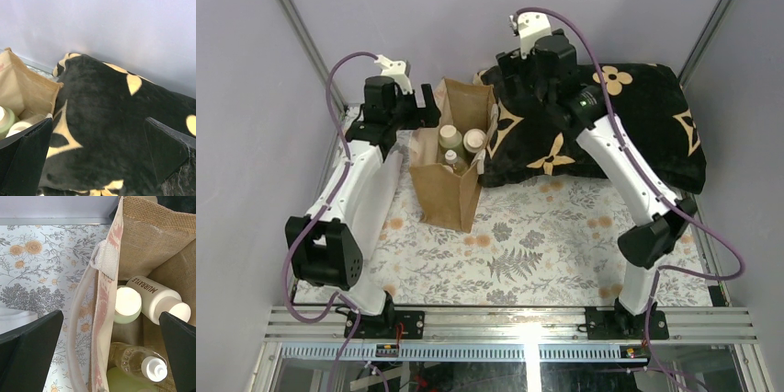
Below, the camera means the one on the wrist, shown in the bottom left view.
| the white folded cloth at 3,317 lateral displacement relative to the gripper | 234 mm left. |
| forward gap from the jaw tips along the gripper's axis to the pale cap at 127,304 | 69 mm. |
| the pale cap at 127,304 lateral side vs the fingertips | Right. |
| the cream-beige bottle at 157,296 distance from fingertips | 154 mm. |
